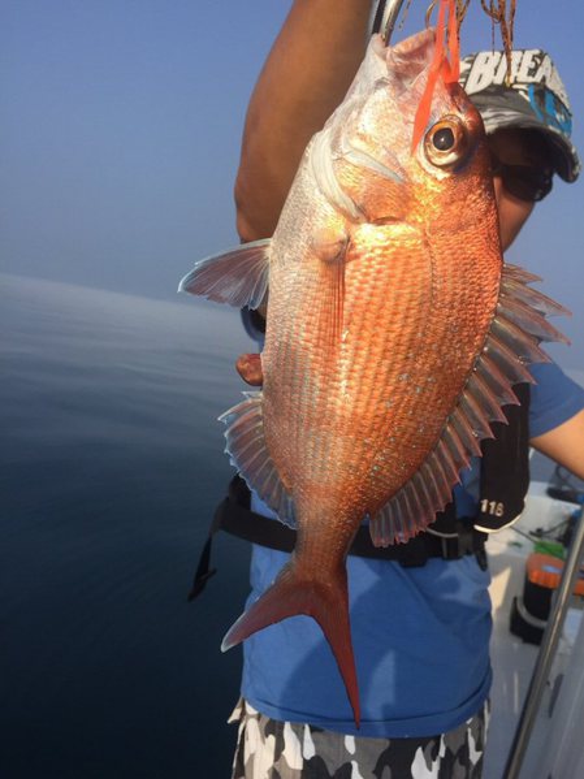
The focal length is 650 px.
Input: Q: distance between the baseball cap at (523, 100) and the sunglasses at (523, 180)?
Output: 4.2 inches
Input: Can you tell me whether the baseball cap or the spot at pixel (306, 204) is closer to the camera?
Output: The spot at pixel (306, 204)
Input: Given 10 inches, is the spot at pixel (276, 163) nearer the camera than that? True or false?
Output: False
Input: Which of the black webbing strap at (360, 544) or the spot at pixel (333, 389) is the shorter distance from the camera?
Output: The spot at pixel (333, 389)
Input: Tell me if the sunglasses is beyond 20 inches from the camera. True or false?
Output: True
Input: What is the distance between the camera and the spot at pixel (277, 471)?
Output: 25.9 inches
